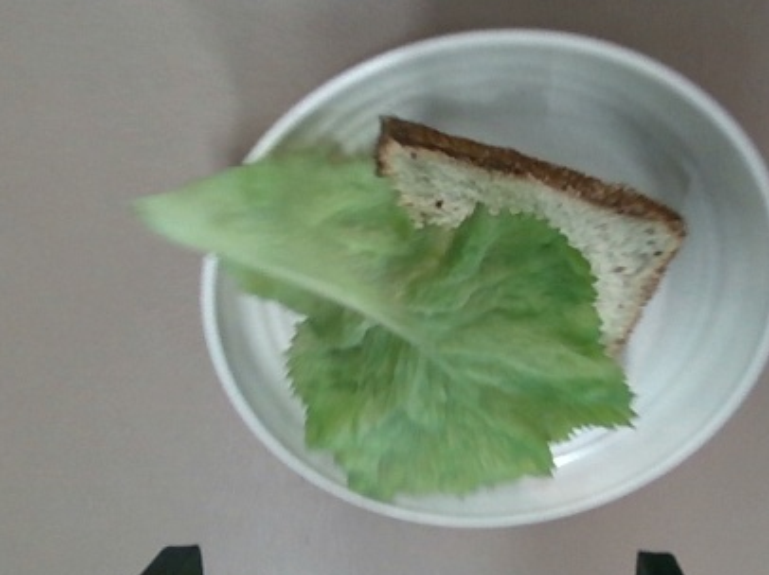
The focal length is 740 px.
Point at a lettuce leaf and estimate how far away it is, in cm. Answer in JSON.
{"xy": [446, 354], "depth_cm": 22.3}
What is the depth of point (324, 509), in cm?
33.7
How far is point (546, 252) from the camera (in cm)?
22.6
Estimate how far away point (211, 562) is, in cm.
35.3
